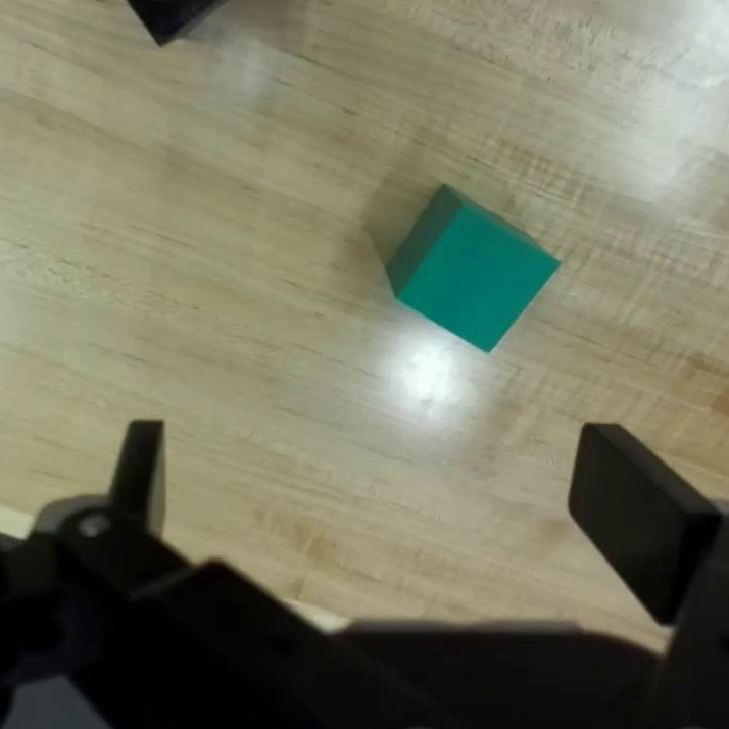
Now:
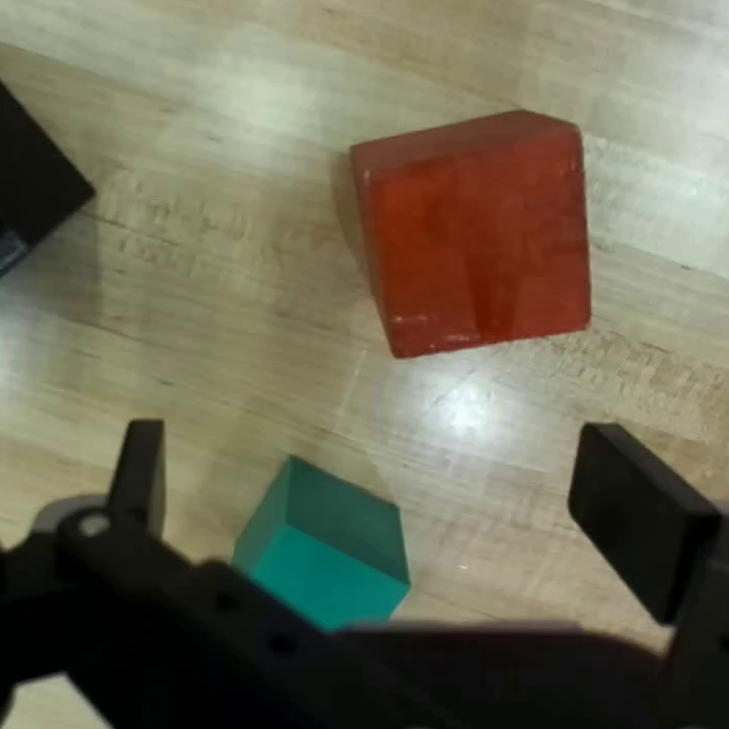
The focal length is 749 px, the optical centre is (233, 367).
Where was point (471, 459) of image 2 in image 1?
[594, 191]
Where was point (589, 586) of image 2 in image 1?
[673, 313]
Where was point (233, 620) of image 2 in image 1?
on the gripper
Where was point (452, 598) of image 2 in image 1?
[559, 324]
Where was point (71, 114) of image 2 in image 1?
out of view
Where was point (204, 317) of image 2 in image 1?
[391, 48]
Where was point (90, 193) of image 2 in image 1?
out of view
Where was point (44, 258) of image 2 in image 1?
out of view
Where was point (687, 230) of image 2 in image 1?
out of view
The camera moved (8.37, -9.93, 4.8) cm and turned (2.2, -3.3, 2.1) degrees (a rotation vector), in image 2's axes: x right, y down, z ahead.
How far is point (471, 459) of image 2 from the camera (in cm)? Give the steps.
Same point in image 1: (594, 191)
Lens distortion: small
With the camera's turn undone = (594, 191) rotated by (-2.2, 3.3, -2.1) degrees = (639, 202)
Parallax in y = 202 - 459 = -257 px
Pixels from centre = 202 - 367 = -165 px
Depth = (focal length * move down - pixels from centre * move ahead) / parallax = (749 * (-9.93) - (-165) * 4.8) / (-257) = (-7437.57 - (-792)) / (-257) = -6645.57 / (-257) = 25.9 cm
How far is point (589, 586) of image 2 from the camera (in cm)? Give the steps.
Same point in image 1: (673, 313)
Lens distortion: small
With the camera's turn undone = (673, 313) rotated by (-2.2, 3.3, -2.1) degrees = (730, 323)
Parallax in y = 323 - 586 = -263 px
Pixels from centre = 323 - 367 = -44 px
Depth = (focal length * move down - pixels from centre * move ahead) / parallax = (749 * (-9.93) - (-44) * 4.8) / (-263) = (-7437.57 - (-211.2)) / (-263) = -7226.37 / (-263) = 27.5 cm
